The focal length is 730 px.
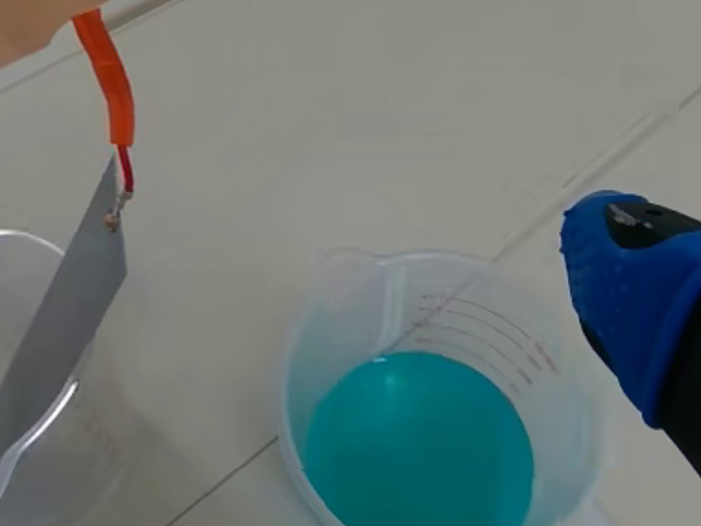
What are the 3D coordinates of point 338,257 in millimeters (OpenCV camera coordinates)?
(-6, -3, 331)

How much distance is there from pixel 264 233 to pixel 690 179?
0.207 meters

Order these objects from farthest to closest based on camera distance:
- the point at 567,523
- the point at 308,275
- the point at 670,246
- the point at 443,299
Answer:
the point at 308,275, the point at 443,299, the point at 567,523, the point at 670,246

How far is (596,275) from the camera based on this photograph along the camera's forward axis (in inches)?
4.12

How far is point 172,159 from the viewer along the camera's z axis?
0.363 meters

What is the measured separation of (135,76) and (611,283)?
345 millimetres

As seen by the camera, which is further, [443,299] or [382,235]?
[382,235]

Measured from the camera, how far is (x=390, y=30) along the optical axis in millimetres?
410

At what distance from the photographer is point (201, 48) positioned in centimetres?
40.2

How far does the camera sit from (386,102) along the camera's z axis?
38.1 centimetres

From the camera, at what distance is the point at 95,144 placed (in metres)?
0.366

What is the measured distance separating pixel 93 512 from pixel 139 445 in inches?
1.12

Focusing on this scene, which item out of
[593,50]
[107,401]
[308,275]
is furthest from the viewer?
[593,50]

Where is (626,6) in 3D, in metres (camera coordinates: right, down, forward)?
(0.163, -0.151, 0.416)

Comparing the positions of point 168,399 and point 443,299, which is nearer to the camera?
point 443,299

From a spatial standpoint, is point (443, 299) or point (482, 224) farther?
point (482, 224)

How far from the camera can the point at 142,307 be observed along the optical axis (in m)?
0.320

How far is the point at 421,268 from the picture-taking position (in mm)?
242

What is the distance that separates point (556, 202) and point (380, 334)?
0.421 feet

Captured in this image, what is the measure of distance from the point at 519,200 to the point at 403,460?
5.55 inches

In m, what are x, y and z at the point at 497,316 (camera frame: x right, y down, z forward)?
(0.049, 0.018, 0.245)

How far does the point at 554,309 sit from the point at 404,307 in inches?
3.52

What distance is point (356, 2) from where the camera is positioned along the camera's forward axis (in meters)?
0.422
